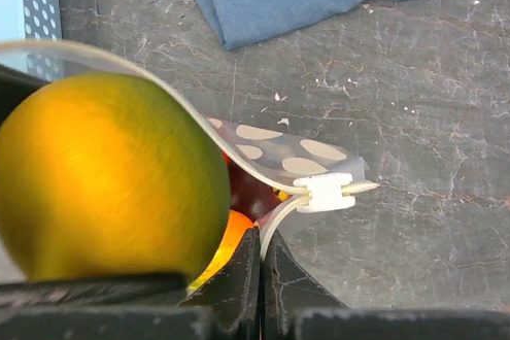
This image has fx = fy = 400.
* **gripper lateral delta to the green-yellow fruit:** left: 38 mm
